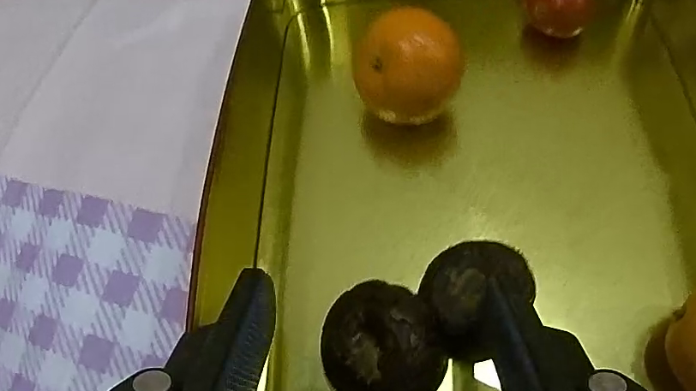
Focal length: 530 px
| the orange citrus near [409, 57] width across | 0.04 metres. |
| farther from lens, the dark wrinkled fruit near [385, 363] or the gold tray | The gold tray. |
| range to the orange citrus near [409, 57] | 0.18 metres. |
